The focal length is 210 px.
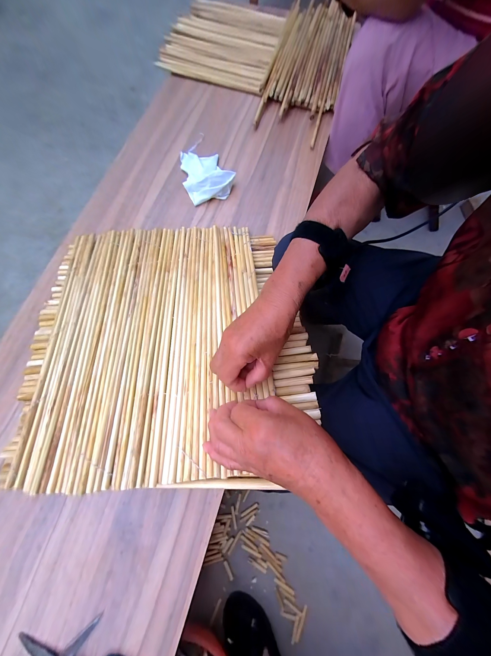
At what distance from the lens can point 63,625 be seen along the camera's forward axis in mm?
295

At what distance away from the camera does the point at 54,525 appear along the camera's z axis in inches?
12.89

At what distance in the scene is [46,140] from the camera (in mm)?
877

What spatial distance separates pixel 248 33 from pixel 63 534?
111.9cm

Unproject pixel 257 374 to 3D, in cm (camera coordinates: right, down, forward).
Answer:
(1.4, 5.2, 24.0)

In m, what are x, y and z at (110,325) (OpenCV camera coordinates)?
(-0.225, -0.004, 0.355)

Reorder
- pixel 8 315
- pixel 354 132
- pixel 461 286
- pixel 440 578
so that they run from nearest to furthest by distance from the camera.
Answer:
pixel 440 578
pixel 461 286
pixel 354 132
pixel 8 315

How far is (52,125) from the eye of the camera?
2.945ft

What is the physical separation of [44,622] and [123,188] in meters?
0.763

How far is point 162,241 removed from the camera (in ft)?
1.456

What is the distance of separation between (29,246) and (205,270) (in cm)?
77.3

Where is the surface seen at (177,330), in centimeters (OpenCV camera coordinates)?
(-11.0, 0.4, 34.3)

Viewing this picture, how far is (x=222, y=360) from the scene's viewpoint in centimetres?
23.1

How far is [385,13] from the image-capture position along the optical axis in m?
0.376

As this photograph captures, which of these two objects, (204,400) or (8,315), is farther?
(8,315)

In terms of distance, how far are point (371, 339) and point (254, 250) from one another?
272 mm

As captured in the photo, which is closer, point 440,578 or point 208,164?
point 440,578

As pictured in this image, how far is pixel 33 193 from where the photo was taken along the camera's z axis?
33.97 inches

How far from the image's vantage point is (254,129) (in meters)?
0.531

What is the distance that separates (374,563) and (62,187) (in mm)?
1229

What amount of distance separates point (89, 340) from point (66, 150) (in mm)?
1006

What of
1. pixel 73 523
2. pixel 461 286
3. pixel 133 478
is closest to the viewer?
pixel 461 286

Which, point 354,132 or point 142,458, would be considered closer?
point 142,458
